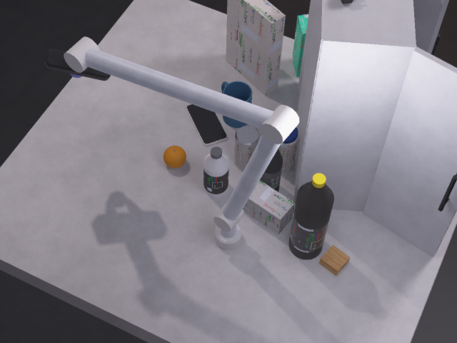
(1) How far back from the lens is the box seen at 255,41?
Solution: ~2.22 meters.
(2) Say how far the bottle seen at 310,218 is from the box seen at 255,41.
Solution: ~0.59 meters.
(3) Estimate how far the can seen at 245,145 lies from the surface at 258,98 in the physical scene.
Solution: ~0.28 meters.
